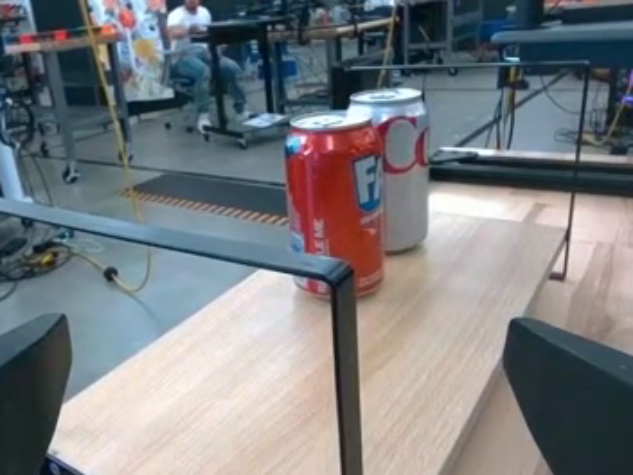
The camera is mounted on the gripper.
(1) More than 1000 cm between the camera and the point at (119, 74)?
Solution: Nope
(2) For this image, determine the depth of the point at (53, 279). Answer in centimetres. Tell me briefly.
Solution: 258.6 cm or so.
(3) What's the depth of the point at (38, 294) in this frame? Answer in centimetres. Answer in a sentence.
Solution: The depth is 245.5 cm.
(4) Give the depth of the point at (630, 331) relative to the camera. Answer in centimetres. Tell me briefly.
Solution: Estimated at 43.3 cm.
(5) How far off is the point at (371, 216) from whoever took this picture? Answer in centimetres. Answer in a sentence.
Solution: The depth is 40.7 cm.
